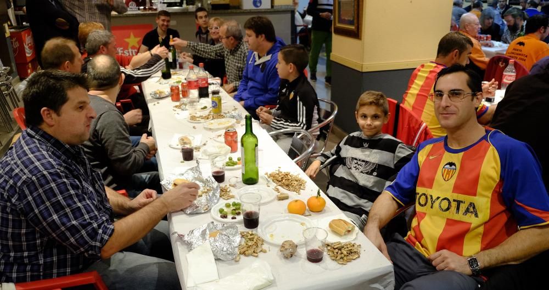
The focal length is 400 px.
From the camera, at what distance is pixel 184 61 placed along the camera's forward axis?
5.13 meters

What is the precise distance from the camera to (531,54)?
15.7 ft

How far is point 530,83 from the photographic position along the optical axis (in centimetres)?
215

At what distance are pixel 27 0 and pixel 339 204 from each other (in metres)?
4.24

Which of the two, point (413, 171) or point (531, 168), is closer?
point (531, 168)

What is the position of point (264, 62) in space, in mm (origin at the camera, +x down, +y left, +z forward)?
(-809, 94, 3926)

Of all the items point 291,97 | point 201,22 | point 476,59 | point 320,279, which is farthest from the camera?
point 201,22

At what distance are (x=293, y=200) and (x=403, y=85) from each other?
3.11m

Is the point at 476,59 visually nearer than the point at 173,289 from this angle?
No

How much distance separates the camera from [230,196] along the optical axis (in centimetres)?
186

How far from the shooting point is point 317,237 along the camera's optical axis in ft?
4.77

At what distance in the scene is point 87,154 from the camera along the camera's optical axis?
2363 mm

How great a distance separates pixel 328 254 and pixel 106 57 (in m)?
2.04

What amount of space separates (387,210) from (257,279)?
859 millimetres

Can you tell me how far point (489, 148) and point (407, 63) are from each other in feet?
9.48

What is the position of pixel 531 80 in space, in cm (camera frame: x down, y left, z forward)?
(-35, -138, 215)

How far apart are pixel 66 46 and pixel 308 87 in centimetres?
186

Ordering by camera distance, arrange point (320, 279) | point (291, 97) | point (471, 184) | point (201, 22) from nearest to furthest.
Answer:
point (320, 279) → point (471, 184) → point (291, 97) → point (201, 22)

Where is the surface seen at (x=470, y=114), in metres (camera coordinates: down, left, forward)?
(-0.13, -0.83, 1.70)

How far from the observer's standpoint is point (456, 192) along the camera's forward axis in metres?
1.68

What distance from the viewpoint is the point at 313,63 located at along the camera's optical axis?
7684 millimetres

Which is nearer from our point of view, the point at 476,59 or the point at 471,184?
the point at 471,184

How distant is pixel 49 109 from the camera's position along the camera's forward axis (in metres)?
1.52
